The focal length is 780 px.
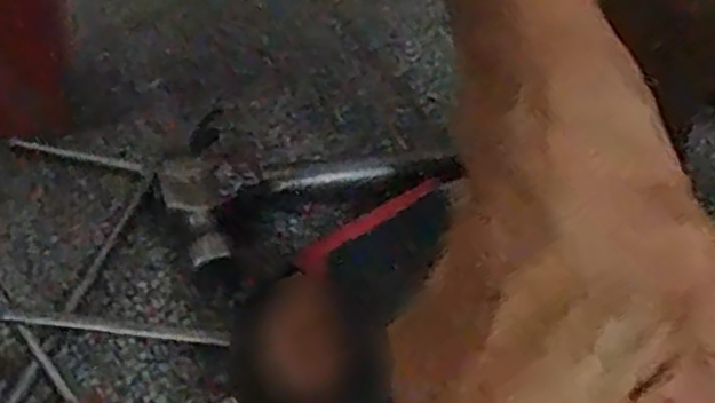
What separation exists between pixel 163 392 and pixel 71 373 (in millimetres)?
47

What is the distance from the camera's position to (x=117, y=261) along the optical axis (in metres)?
0.418

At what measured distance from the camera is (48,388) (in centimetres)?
35.5

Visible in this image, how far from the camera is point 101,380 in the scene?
1.202 feet

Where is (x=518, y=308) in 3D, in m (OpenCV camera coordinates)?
(0.037, 0.025, 0.193)

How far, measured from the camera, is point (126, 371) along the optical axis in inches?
14.68

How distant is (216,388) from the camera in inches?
14.44

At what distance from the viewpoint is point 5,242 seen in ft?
1.390

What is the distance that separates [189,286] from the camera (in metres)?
0.413

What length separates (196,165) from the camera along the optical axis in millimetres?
438

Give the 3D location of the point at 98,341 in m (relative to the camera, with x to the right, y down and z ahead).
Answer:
(-0.131, 0.071, 0.380)

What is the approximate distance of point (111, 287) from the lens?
1.336 ft

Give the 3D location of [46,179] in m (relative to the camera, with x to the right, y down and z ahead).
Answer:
(-0.193, -0.014, 0.463)
